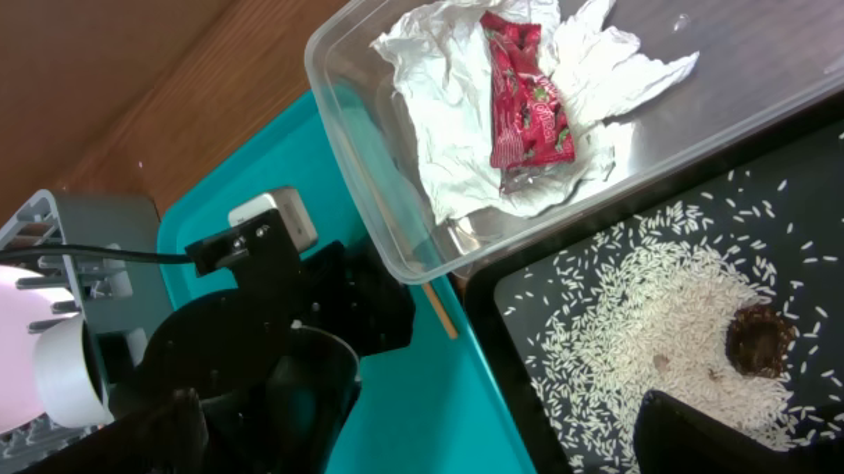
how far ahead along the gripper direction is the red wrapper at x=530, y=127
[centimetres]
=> around 22.4 cm
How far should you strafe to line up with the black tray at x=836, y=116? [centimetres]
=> 24.1 cm right
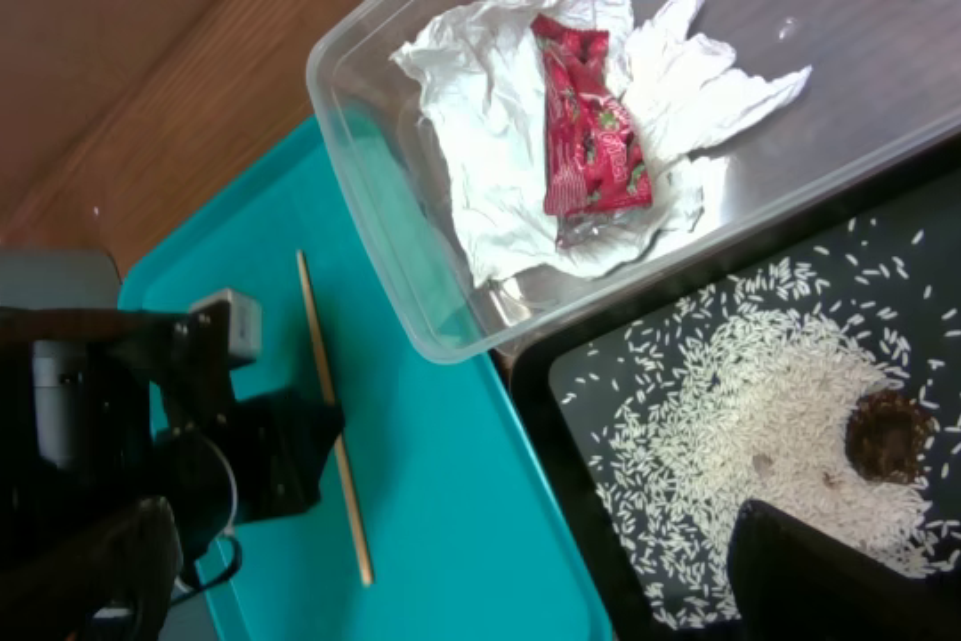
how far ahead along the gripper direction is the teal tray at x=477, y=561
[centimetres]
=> around 19.6 cm
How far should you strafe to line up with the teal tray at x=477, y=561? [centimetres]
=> 1.6 cm right
